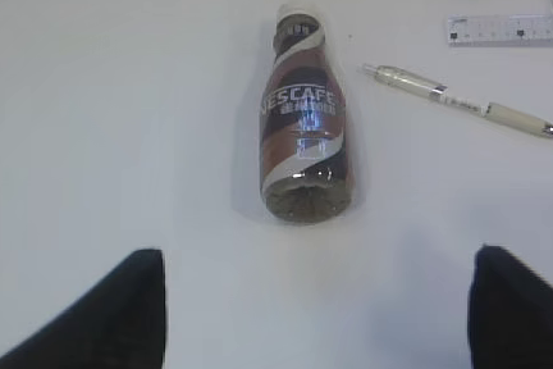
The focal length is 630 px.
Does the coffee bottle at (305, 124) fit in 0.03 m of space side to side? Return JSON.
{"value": false}

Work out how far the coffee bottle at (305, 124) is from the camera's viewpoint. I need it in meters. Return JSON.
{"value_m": 0.37}

